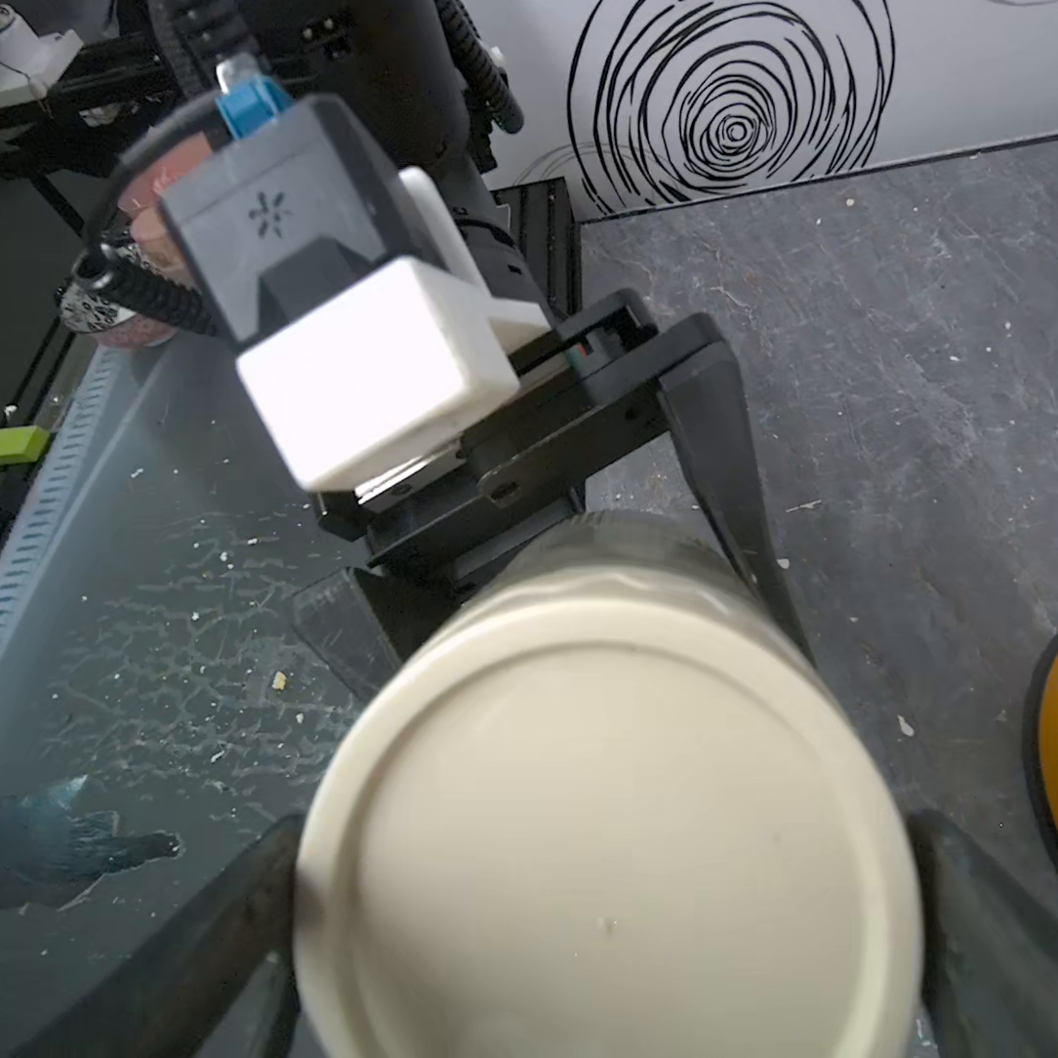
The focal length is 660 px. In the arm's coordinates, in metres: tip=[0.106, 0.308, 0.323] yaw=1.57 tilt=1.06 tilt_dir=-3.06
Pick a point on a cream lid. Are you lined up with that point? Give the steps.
Cream lid: at (609, 780)
Where the gripper would land, going straight down: (617, 842)
Gap right in the image: about 0.002 m
Gap up in the image: about 0.004 m
Image right, in the arm's axes = (cos(yaw), sin(yaw)) = (cos(1.57), sin(1.57)) = (0.001, 1.000)
Image up, in the arm's axes = (-sin(yaw), cos(yaw)) = (-1.000, 0.001)
Move = gap right * image right + gap up * image up = 0.002 * (0.001, 1.000) + 0.004 * (-1.000, 0.001) = (-0.004, 0.002) m
New position = tip + move = (0.106, 0.308) + (-0.004, 0.002) = (0.102, 0.310) m
Length of the move = sqrt((-0.004)^2 + 0.002^2) = 0.004 m
Lined up (within 0.02 m)? 0.004 < 0.02, so yes
